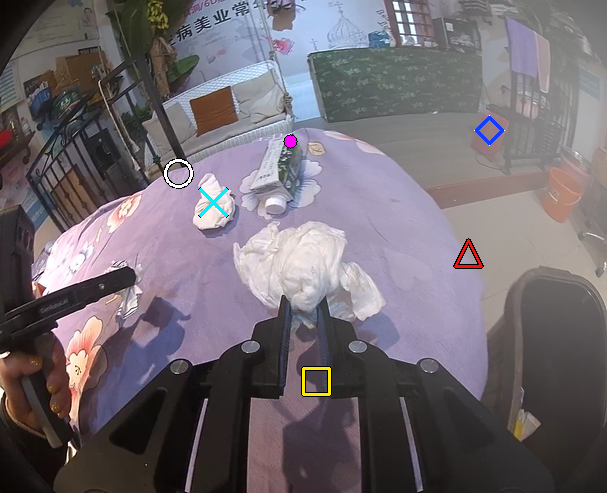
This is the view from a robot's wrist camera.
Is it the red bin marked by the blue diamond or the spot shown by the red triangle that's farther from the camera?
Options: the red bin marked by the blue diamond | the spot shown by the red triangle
the red bin marked by the blue diamond
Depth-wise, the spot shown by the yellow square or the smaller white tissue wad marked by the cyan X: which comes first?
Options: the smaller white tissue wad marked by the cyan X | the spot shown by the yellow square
the spot shown by the yellow square
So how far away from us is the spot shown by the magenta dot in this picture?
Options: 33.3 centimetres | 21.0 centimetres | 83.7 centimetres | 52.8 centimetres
33.3 centimetres
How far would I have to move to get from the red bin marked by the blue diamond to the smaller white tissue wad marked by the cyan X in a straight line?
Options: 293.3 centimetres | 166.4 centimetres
166.4 centimetres
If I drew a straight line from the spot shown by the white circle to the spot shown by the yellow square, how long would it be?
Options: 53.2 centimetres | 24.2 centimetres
53.2 centimetres
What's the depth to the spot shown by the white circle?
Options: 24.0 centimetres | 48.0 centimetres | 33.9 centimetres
48.0 centimetres
